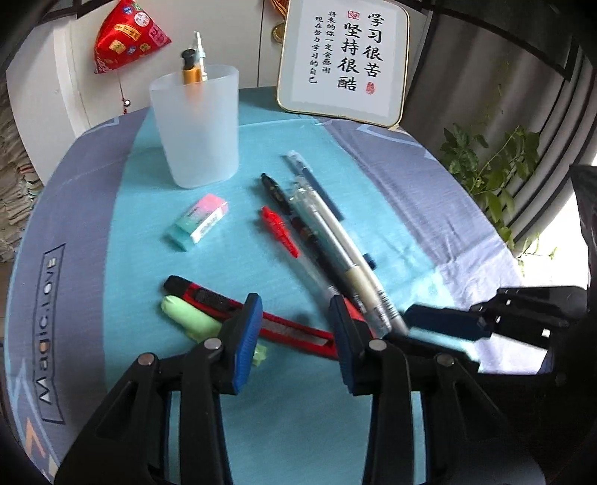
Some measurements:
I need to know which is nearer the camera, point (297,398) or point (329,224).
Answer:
point (297,398)
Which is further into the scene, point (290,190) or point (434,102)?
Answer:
point (434,102)
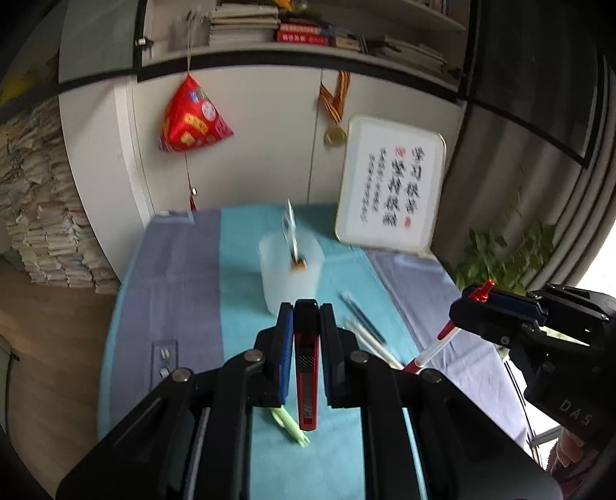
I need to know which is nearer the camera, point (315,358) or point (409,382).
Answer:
point (409,382)
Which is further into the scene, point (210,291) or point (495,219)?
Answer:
point (495,219)
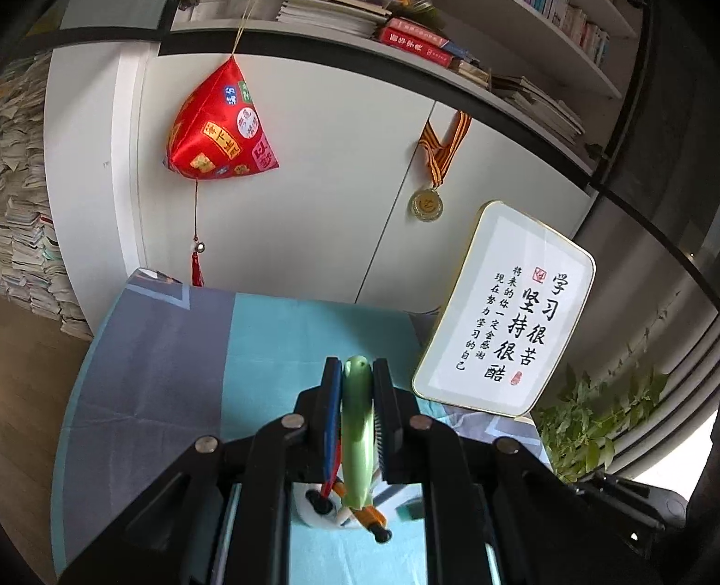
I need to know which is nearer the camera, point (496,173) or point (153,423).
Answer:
point (153,423)
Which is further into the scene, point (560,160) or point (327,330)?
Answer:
point (560,160)
